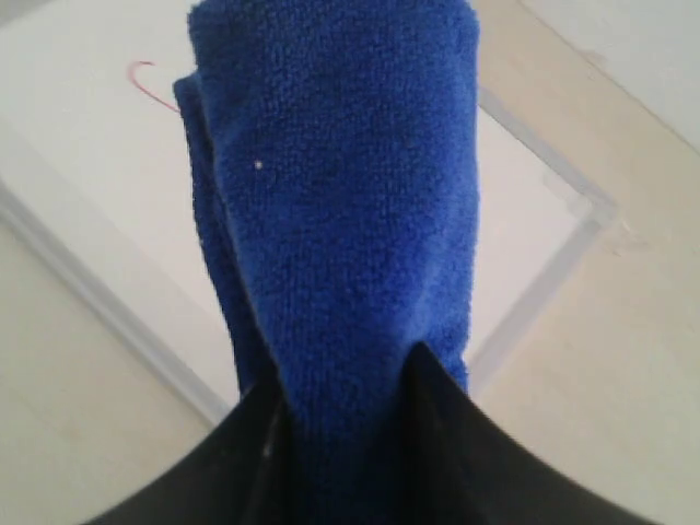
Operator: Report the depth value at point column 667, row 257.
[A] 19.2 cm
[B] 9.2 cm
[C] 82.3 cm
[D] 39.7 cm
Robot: [D]
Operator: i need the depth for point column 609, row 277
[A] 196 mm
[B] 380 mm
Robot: [B]
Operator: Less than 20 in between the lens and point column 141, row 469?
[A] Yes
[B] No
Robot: [A]
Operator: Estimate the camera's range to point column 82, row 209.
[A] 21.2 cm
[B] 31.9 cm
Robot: [B]
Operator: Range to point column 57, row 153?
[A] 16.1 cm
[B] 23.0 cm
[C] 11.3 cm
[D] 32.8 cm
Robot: [D]
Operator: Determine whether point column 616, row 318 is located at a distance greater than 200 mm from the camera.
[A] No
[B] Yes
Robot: [B]
